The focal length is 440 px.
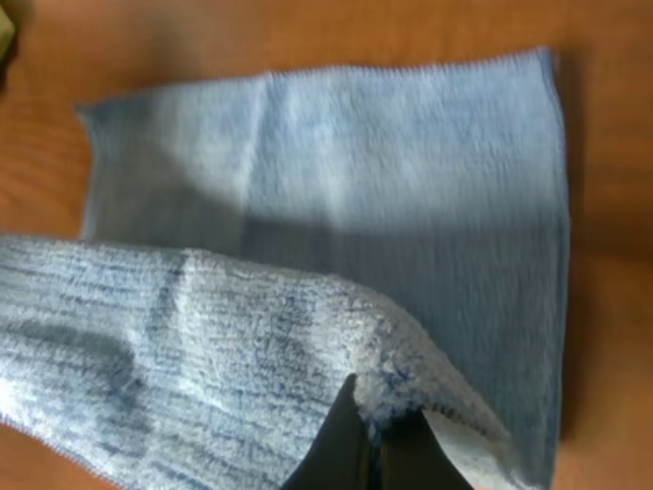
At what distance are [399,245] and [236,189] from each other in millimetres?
100

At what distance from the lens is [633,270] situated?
141mm

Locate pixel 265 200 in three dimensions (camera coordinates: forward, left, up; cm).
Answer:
(22.9, 3.0, 2.3)

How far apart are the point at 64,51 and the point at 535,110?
35.2 cm

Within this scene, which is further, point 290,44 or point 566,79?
point 290,44

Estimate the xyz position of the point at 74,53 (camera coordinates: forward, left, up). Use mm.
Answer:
(346, 188, 144)

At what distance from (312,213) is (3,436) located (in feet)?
0.929

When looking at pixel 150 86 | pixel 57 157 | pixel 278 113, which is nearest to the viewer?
pixel 278 113

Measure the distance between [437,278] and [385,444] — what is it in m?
0.118

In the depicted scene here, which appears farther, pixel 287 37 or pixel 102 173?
pixel 102 173

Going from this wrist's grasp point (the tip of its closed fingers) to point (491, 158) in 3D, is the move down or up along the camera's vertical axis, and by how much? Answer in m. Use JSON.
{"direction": "up", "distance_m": 0.069}

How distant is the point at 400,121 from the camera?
19.4cm

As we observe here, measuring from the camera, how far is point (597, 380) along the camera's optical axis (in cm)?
14.3

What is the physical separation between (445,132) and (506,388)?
0.104 m

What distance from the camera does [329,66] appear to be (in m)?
0.219

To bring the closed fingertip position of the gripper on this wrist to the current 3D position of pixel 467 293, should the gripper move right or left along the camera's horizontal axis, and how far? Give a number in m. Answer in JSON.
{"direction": "right", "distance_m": 0.047}

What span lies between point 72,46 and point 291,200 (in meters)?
0.252

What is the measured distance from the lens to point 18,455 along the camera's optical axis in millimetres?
312

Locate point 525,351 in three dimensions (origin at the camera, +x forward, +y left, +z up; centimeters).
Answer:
(15.6, -7.3, -3.9)

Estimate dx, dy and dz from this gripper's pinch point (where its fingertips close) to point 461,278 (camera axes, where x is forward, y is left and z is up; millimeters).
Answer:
(77, -45, 21)

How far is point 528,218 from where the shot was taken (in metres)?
0.161

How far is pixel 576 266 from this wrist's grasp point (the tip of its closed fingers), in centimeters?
10.2

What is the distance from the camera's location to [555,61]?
16.3 cm

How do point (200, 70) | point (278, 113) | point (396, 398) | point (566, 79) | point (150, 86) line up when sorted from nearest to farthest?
point (396, 398)
point (566, 79)
point (278, 113)
point (200, 70)
point (150, 86)

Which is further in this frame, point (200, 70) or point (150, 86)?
point (150, 86)

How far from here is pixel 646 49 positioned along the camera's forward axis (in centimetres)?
14.7

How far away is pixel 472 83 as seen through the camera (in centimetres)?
17.8
